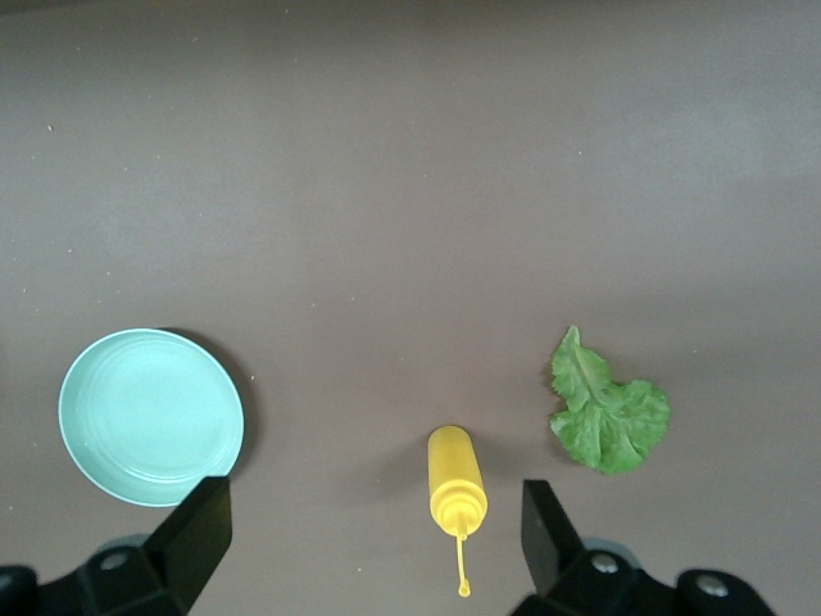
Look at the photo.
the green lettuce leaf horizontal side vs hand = Right
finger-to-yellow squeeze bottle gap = 27.1 centimetres
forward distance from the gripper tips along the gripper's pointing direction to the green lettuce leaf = 35.7 centimetres
